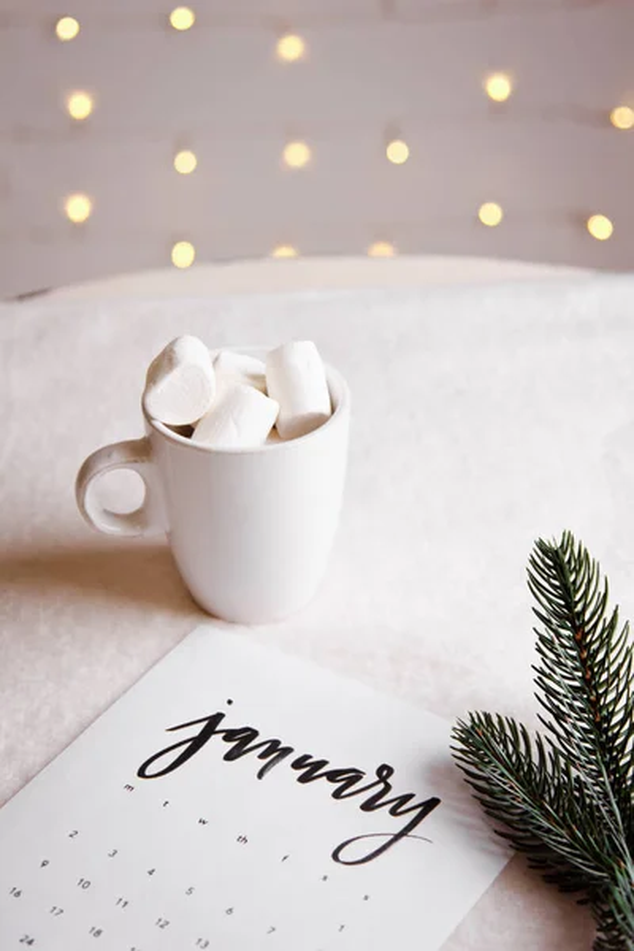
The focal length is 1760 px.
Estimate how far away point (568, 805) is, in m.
0.654
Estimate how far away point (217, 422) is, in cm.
72.5
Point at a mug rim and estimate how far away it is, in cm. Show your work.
Pixel: (267, 446)
Opposite edges: (164, 438), (349, 398)
Span in pixels = √((349 - 164)² + (438 - 398)²) = 189 px
Actual span ≈ 8.1 cm
Distance = focal length × actual span / span in pixels = 1760 × 8.1 / 189 = 75.4 cm
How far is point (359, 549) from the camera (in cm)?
82.2
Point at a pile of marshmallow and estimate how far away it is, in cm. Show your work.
Pixel: (238, 393)
Opposite edges: (145, 390), (328, 397)
Span in pixels = √((328 - 145)² + (397 - 390)²) = 183 px
Actual span ≈ 7.7 cm
Distance = focal length × actual span / span in pixels = 1760 × 7.7 / 183 = 74.1 cm
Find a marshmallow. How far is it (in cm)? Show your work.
Pixel: (298, 389)
Opposite edges: (292, 343), (305, 435)
Span in pixels = √((305 - 292)² + (435 - 343)²) = 93 px
Actual span ≈ 3.9 cm
Distance = focal length × actual span / span in pixels = 1760 × 3.9 / 93 = 73.8 cm
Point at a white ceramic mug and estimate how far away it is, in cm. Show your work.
Pixel: (235, 511)
Opposite edges: (76, 498), (336, 517)
Span in pixels = √((336 - 76)² + (517 - 498)²) = 261 px
Actual span ≈ 11.1 cm
Distance = focal length × actual span / span in pixels = 1760 × 11.1 / 261 = 74.9 cm
